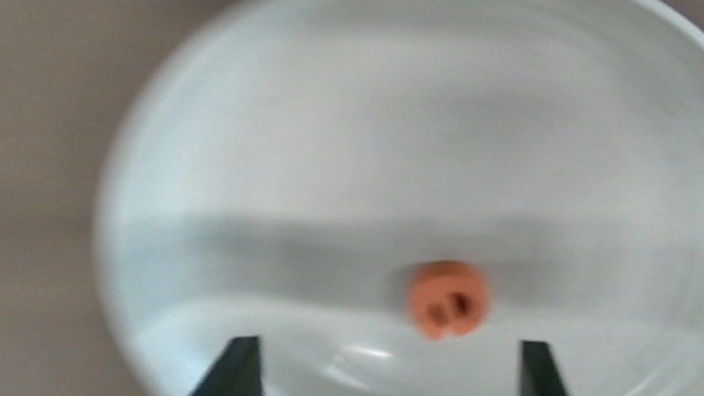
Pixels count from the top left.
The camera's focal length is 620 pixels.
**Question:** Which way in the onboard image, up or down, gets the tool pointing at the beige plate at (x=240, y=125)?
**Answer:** up

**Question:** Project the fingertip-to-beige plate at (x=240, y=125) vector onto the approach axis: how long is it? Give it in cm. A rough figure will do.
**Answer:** approx. 2 cm

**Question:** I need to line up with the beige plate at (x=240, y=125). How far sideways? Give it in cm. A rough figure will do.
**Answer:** left 4 cm

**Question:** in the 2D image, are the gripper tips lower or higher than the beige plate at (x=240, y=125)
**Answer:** lower

